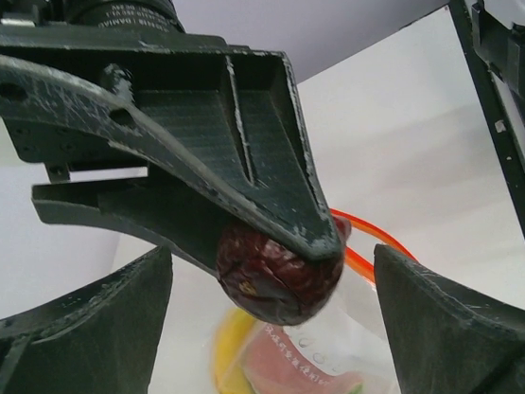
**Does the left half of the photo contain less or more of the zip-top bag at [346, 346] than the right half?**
less

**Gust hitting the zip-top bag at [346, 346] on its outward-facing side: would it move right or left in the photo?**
left

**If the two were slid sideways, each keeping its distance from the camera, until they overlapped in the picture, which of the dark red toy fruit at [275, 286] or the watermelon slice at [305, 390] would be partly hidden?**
the watermelon slice

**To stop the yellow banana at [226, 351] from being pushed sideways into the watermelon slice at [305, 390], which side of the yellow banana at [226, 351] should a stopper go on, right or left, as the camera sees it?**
right

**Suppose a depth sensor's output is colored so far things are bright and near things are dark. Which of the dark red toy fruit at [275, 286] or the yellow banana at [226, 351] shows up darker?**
the dark red toy fruit

